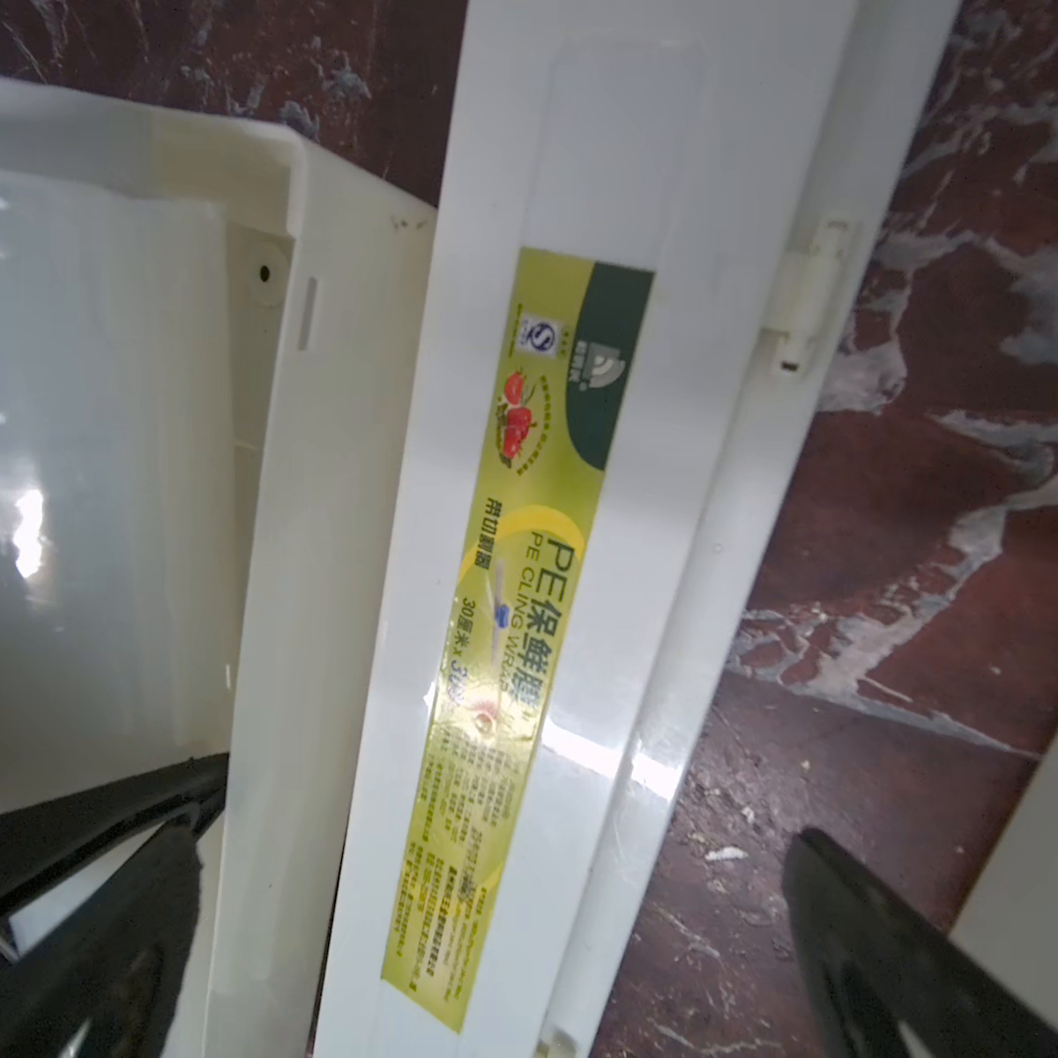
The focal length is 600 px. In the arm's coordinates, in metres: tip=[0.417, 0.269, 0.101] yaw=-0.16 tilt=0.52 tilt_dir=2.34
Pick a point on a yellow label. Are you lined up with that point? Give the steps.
Yellow label: pixel (575, 317)
Where the gripper would land: (588, 706)
Gap right in the image ≈ -0.004 m
Gap up in the image ≈ 0.085 m
Image right, in the arm's axes = (cos(yaw), sin(yaw)) = (cos(-0.16), sin(-0.16)) = (0.987, -0.159)
Image up, in the arm's axes = (-sin(yaw), cos(yaw)) = (0.159, 0.987)
Move = gap right × image right + gap up × image up = -0.004 × (0.987, -0.159) + 0.085 × (0.159, 0.987) = (0.010, 0.085) m
Goal = tip + move = (0.417, 0.269) + (0.010, 0.085) = (0.427, 0.354) m
Length of the move = √(0.010² + 0.085²) = 0.086 m
Lined up (within 0.02 m)? 0.086 ≥ 0.02, so no
